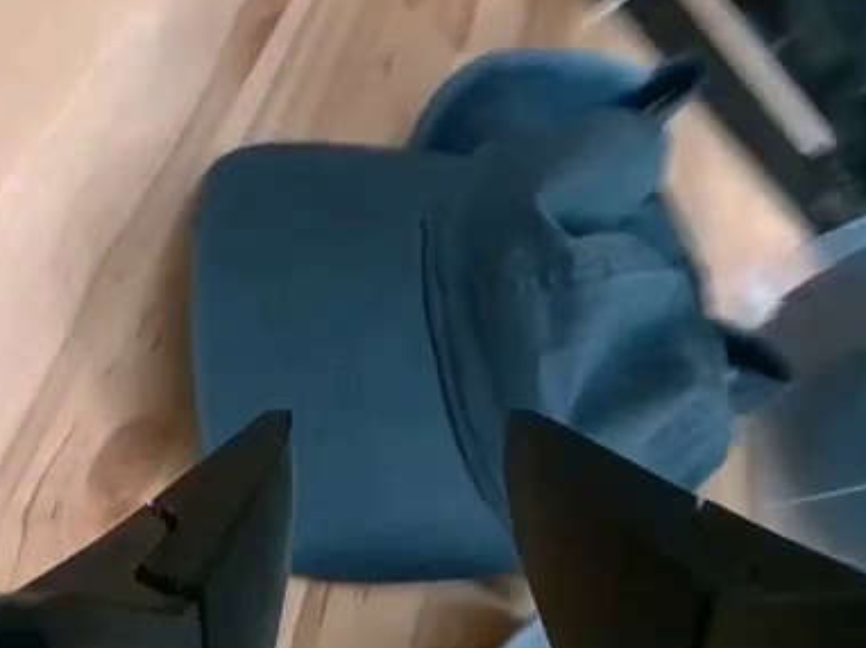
For alignment with the blue cap located at [465, 356], would you move the gripper left or right?
a. left
b. right
b

What is the forward (approach-axis) distance from the jaw tips to the blue cap located at [465, 356]?
a. 2.2 in
b. 15.3 in
c. 4.2 in
d. 8.0 in
c

